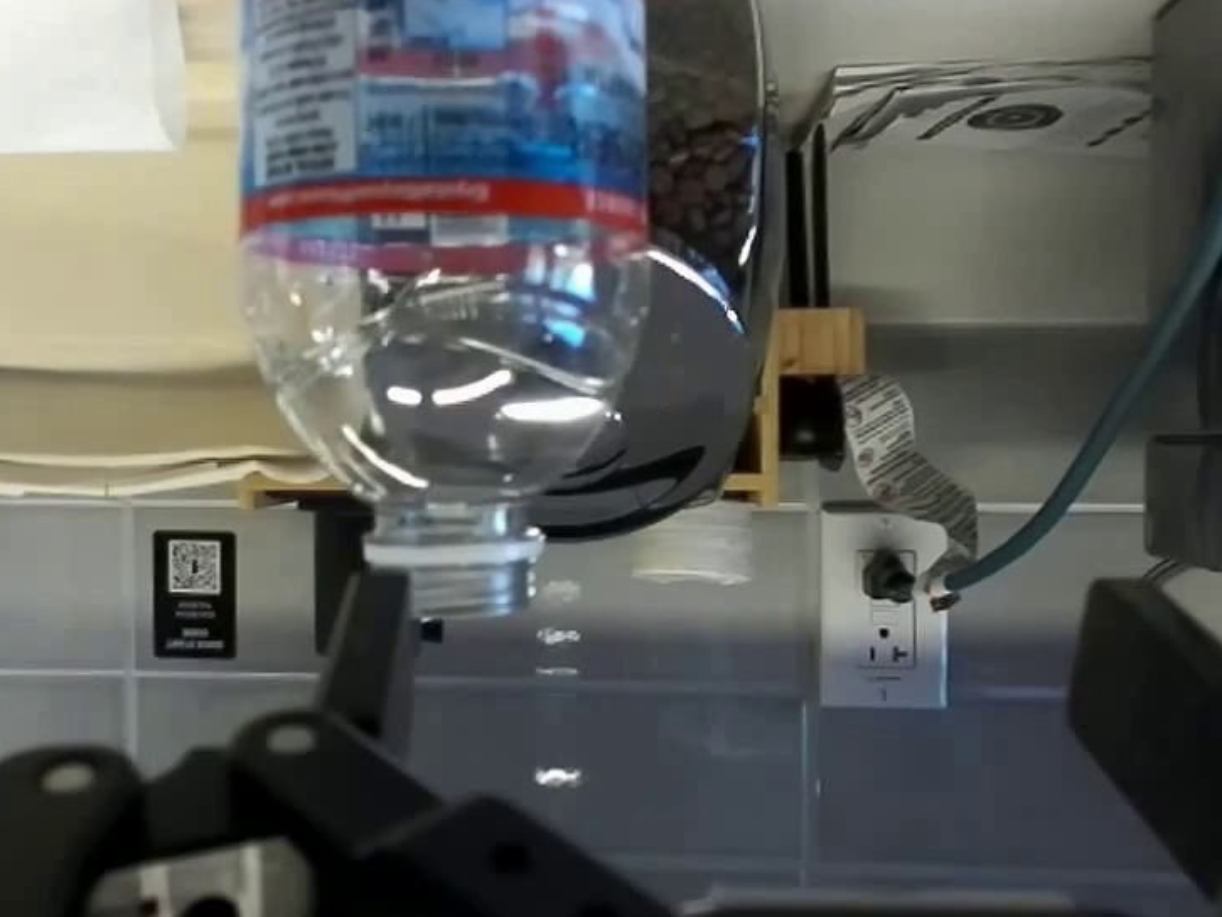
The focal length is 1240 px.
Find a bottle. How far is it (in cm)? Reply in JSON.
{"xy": [447, 273], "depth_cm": 16.5}
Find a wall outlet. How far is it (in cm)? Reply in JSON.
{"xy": [880, 639], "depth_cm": 68.0}
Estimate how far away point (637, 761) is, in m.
0.702
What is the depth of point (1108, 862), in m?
0.682
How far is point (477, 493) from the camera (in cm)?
18.3
